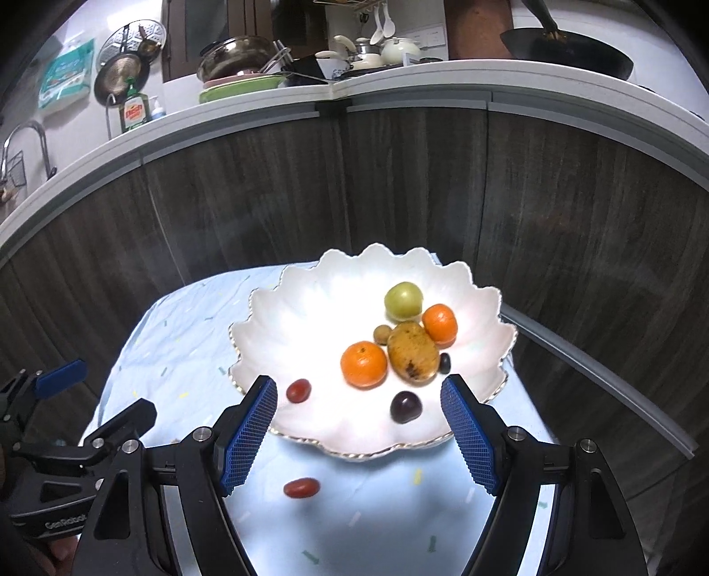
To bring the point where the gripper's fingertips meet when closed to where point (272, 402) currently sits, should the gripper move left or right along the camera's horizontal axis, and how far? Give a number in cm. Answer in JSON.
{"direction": "left", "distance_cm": 3.8}

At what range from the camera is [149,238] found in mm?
417

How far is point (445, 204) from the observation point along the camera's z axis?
0.436 metres

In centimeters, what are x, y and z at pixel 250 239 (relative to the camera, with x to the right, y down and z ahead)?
(-24.3, -14.8, 56.8)

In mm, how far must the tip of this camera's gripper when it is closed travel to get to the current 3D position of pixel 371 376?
128

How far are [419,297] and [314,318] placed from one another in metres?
0.135

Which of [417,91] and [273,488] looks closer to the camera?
[273,488]

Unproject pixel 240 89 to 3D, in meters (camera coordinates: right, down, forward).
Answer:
(-0.350, -0.637, 0.561)

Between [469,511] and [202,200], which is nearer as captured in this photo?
[469,511]

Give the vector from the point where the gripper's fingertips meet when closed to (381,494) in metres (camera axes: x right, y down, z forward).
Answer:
(0.017, 0.120, 0.057)

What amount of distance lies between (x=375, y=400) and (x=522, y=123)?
386 mm

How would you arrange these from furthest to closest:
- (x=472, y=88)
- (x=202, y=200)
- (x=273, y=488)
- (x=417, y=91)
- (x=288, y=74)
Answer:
(x=288, y=74)
(x=202, y=200)
(x=417, y=91)
(x=472, y=88)
(x=273, y=488)

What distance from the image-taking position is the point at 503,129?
0.279m

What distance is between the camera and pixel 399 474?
0.198m

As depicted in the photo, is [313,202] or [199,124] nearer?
[199,124]

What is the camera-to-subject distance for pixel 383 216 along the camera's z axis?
0.588 metres

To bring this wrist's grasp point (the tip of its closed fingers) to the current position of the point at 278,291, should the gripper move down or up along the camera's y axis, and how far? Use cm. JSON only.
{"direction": "up", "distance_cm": 5.3}

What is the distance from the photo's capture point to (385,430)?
224 mm

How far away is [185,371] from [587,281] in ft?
1.829

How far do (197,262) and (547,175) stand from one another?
64.8 centimetres

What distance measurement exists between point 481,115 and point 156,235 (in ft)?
2.002

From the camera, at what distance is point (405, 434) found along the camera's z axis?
0.212m

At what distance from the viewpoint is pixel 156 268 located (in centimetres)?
45.3

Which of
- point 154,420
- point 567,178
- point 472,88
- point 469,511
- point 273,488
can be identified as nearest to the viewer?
point 154,420

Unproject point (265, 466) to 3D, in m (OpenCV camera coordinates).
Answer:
(-0.086, 0.149, 0.210)

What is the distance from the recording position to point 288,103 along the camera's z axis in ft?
1.443

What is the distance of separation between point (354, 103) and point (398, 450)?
0.623 meters
